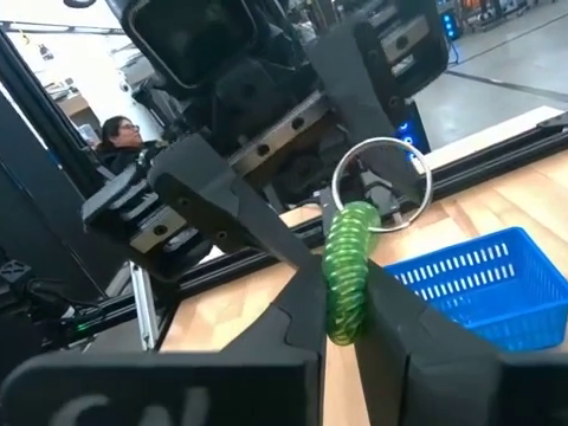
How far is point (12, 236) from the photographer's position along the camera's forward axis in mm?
2771

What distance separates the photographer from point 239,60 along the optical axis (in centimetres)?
18.0

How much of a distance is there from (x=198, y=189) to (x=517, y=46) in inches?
216.99

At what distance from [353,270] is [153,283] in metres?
0.692

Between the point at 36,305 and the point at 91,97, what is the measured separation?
3408 millimetres

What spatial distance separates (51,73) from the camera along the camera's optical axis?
341.0 cm

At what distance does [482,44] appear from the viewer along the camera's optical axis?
4.476m

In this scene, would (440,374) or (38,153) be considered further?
(38,153)

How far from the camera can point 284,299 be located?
0.076 metres

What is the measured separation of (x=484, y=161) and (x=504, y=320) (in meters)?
0.431

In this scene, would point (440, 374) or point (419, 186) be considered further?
point (419, 186)

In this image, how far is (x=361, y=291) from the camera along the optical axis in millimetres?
88

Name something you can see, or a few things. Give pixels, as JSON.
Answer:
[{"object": "green ring", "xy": [347, 271]}]

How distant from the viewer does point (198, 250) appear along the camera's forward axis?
204mm

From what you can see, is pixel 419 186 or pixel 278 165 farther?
pixel 278 165

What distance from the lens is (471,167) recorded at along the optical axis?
0.649 meters

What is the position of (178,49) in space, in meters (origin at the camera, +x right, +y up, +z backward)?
(-0.046, 0.071, -0.169)

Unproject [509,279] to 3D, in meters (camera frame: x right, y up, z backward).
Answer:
(0.241, -0.071, -0.395)
